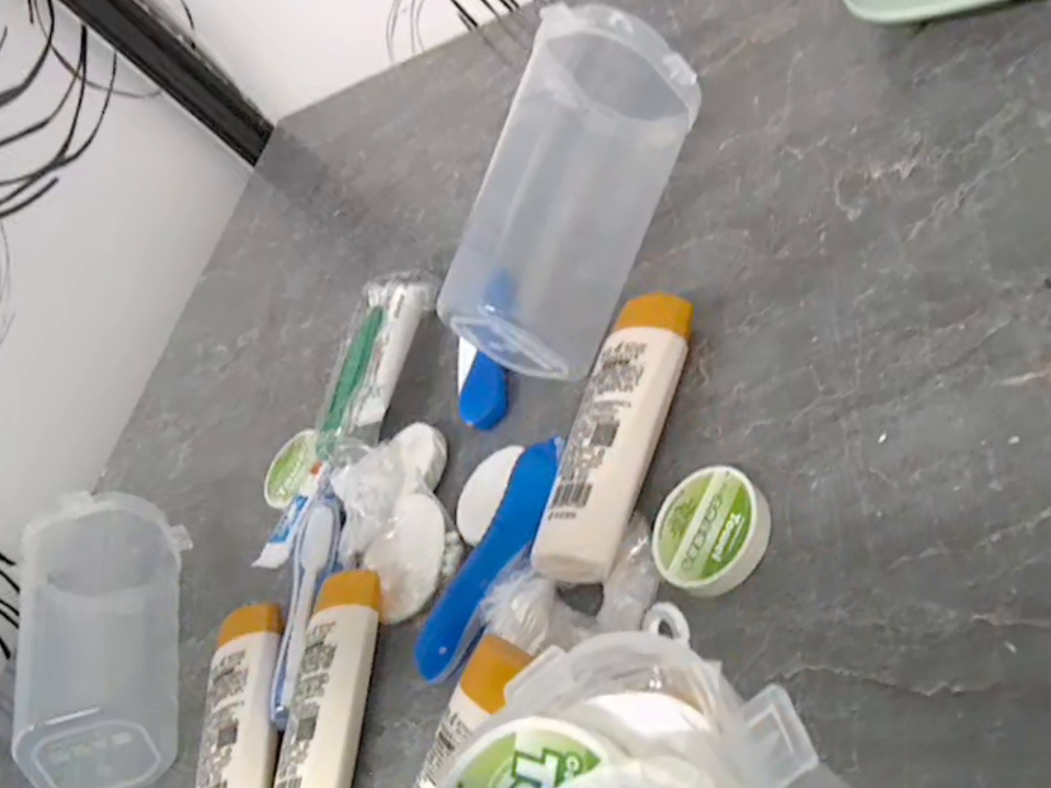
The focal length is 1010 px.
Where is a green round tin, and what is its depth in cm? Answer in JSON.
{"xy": [713, 532], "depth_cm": 36.7}
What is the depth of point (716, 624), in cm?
36.1
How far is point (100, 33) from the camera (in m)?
0.827
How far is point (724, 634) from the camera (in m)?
0.357
